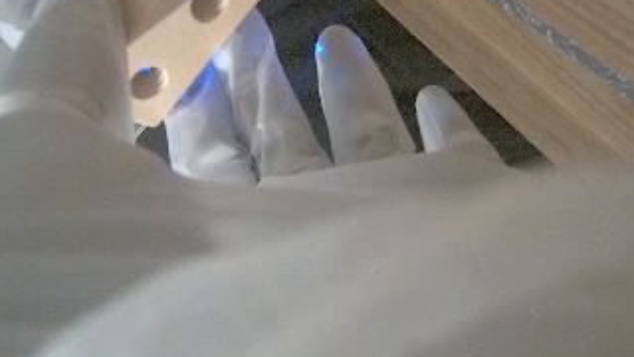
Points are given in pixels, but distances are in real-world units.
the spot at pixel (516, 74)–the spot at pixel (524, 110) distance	2.9 in
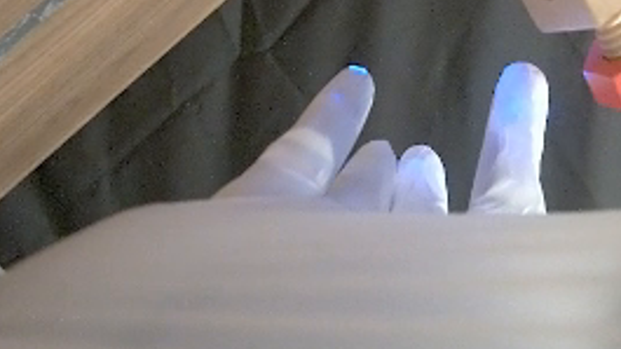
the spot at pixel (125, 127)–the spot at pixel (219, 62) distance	4.7 in
